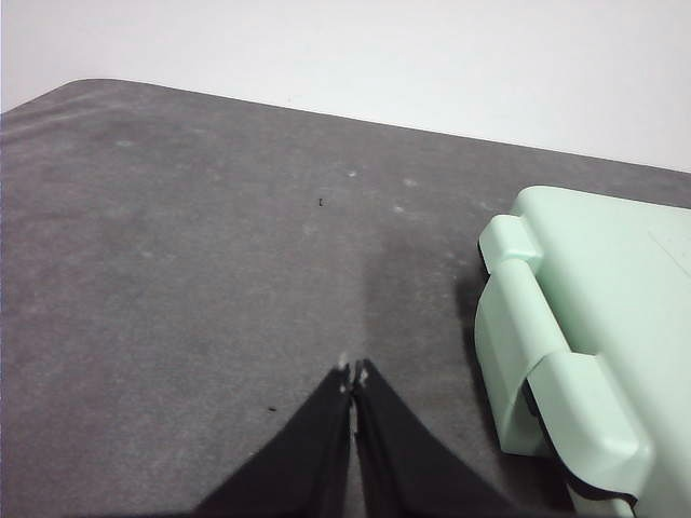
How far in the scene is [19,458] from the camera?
21.3 cm

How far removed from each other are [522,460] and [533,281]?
0.304ft

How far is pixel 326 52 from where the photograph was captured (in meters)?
0.649

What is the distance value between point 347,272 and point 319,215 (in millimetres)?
89

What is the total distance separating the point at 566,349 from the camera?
218 millimetres

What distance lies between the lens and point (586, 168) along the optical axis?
0.666 meters

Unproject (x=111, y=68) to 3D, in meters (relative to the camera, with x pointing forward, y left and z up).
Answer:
(0.664, 0.326, 0.258)

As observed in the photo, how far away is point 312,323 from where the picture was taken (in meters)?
0.317

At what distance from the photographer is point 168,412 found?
24.4 centimetres

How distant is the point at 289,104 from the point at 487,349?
51.7 cm

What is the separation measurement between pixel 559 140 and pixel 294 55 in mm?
394

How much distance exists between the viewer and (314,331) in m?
0.310

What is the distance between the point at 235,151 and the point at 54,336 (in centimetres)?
30.2

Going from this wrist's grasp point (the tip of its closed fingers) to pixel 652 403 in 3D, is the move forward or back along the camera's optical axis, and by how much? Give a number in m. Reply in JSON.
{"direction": "forward", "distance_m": 0.055}

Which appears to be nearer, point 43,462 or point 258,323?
point 43,462

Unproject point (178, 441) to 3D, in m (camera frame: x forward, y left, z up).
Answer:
(0.232, 0.082, -0.086)

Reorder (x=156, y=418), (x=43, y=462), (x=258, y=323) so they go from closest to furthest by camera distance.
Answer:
(x=43, y=462)
(x=156, y=418)
(x=258, y=323)

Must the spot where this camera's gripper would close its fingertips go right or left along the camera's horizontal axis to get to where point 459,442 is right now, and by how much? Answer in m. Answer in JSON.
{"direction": "right", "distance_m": 0.054}

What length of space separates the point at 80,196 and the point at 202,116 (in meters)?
0.246

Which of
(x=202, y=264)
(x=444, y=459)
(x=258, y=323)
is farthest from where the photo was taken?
(x=202, y=264)

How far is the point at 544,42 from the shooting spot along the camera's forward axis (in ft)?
2.091

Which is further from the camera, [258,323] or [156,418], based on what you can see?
[258,323]

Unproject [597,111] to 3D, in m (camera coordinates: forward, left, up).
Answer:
(0.687, -0.340, 0.207)

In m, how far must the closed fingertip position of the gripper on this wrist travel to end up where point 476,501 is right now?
0.058

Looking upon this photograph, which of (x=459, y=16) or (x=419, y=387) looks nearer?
(x=419, y=387)

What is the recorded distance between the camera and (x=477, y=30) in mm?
631

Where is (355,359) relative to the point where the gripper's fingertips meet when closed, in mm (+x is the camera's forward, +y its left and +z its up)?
(172, 0, -31)
